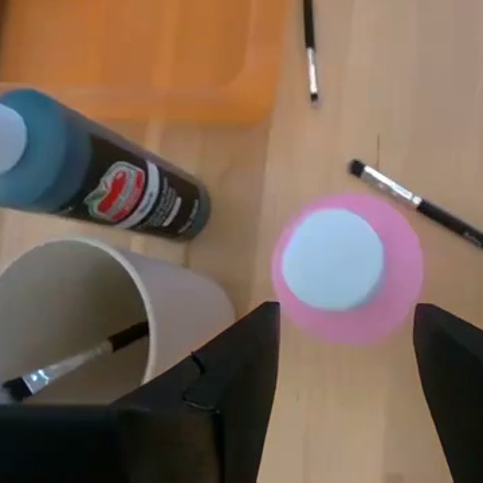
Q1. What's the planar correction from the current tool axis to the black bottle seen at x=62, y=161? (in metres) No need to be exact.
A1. You'd move 0.11 metres left and 0.03 metres up.

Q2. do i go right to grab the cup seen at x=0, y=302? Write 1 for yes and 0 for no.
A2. 0

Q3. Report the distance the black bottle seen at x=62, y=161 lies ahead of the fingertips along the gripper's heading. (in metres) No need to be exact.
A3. About 0.08 metres.

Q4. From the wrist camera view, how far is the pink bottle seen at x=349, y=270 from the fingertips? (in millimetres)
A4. Something like 14 millimetres.

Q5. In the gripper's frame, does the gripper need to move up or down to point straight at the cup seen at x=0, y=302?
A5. The gripper should go down.

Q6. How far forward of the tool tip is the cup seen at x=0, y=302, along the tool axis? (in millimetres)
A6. Roughly 69 millimetres.

